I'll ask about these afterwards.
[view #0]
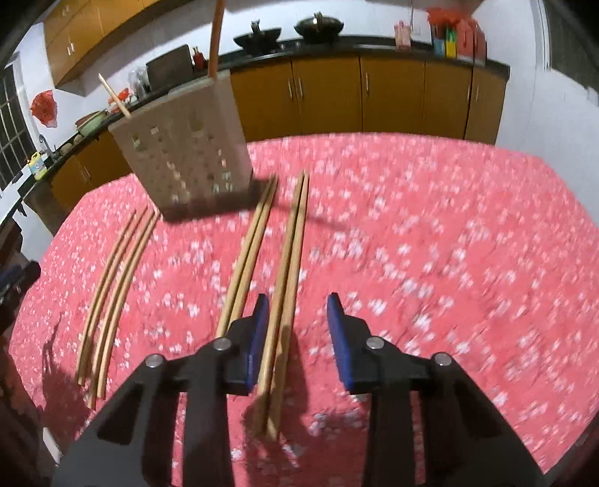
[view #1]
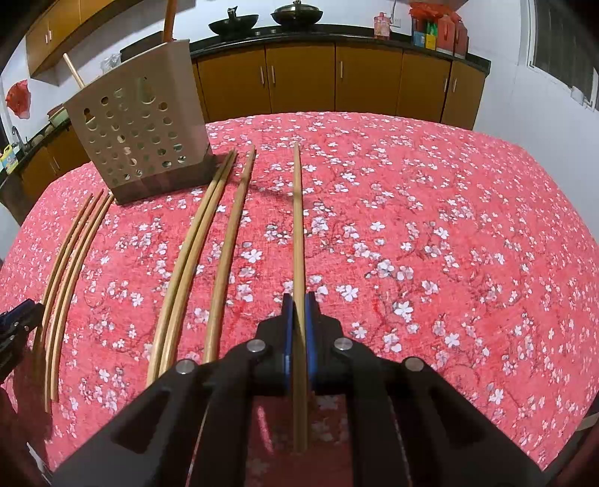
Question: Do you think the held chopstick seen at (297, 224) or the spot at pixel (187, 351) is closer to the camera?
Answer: The spot at pixel (187, 351)

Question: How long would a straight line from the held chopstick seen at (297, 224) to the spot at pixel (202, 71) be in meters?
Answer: 1.31 m

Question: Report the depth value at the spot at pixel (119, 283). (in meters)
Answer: 0.14 m

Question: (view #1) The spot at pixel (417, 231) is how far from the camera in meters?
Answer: 0.16 m

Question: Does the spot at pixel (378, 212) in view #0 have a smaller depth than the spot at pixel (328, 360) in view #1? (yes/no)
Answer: No

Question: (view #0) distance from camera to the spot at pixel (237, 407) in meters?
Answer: 0.12 m

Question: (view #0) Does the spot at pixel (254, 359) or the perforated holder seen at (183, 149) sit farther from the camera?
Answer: The perforated holder seen at (183, 149)

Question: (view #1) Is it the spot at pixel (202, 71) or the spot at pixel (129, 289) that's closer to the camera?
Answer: The spot at pixel (129, 289)

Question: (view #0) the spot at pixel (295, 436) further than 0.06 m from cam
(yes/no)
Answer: Yes

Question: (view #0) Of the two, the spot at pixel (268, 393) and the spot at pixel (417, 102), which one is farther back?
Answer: The spot at pixel (417, 102)

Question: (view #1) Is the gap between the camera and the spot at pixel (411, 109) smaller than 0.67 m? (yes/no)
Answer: No

